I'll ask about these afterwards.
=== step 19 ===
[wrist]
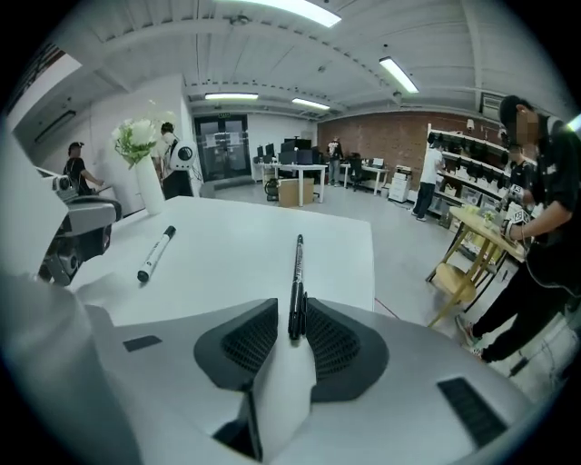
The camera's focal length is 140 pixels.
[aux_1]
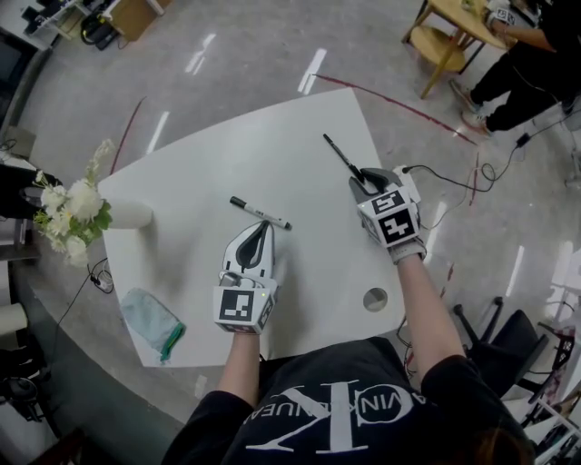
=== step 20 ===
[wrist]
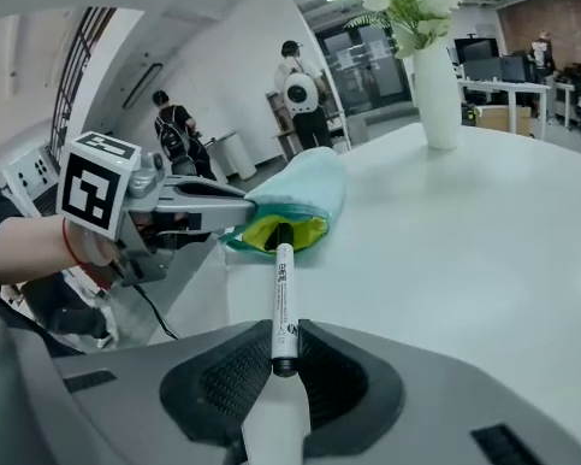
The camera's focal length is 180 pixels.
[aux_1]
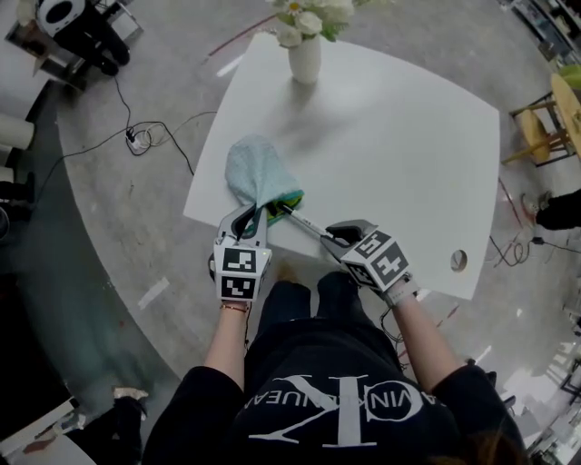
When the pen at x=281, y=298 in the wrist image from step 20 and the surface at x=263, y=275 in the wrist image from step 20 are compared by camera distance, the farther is the surface at x=263, y=275 in the wrist image from step 20.
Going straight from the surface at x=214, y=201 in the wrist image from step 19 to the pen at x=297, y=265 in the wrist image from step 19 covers 1.2 ft.
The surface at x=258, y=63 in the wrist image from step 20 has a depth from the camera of 6.7 ft.
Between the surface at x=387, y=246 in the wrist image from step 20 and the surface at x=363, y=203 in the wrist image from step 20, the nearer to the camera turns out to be the surface at x=387, y=246 in the wrist image from step 20.
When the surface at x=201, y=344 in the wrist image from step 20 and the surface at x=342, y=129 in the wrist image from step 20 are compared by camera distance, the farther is the surface at x=342, y=129 in the wrist image from step 20.
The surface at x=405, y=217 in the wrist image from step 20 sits 0.6 ft from the camera.
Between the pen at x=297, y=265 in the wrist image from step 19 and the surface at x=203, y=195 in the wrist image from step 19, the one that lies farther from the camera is the surface at x=203, y=195 in the wrist image from step 19.
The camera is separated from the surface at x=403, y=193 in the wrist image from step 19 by 9.1 ft.
